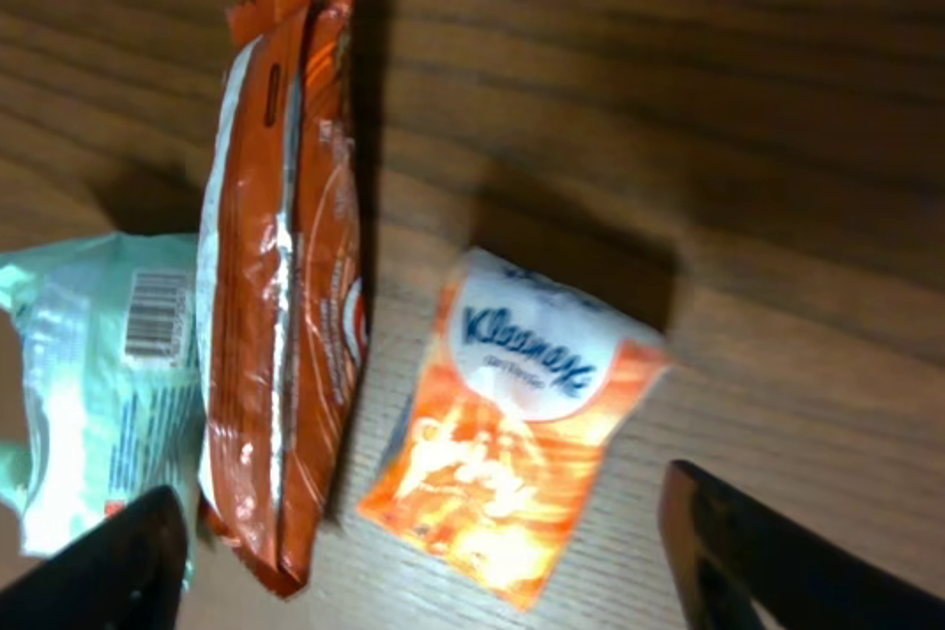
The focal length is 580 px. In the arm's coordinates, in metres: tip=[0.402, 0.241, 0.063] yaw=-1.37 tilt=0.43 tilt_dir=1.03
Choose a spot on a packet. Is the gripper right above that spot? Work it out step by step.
Packet: at (543, 364)
Where the gripper would land: (459, 447)
Offset right in the picture ≈ 0.018 m
Offset up in the picture ≈ 0.021 m
Picture right, in the arm's axes = (cos(yaw), sin(yaw)) = (cos(-1.37), sin(-1.37)) = (0.199, -0.980)
Picture up, in the arm's axes = (-sin(yaw), cos(yaw)) = (0.980, 0.199)
Move = offset right · picture right + offset up · picture up = 0.018 · (0.199, -0.980) + 0.021 · (0.980, 0.199) = (0.024, -0.013) m
Target = tip + move = (0.402, 0.241) + (0.024, -0.013) = (0.426, 0.228) m
Distance to move = √(0.024² + (-0.013)²) = 0.027 m
Lined up (within 0.02 m)? 0.027 ≥ 0.02, so no
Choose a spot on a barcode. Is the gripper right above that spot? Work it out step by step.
Barcode: at (158, 299)
Where the gripper would land: (459, 447)
Offset right in the picture ≈ -0.084 m
Offset up in the picture ≈ 0.030 m
Picture right, in the arm's axes = (cos(yaw), sin(yaw)) = (cos(-1.37), sin(-1.37)) = (0.199, -0.980)
Picture up, in the arm's axes = (-sin(yaw), cos(yaw)) = (0.980, 0.199)
Move = offset right · picture right + offset up · picture up = -0.084 · (0.199, -0.980) + 0.030 · (0.980, 0.199) = (0.013, 0.088) m
Target = tip + move = (0.402, 0.241) + (0.013, 0.088) = (0.415, 0.329) m
Distance to move = √(0.013² + 0.088²) = 0.089 m
Lined up (within 0.02 m)? 0.089 ≥ 0.02, so no
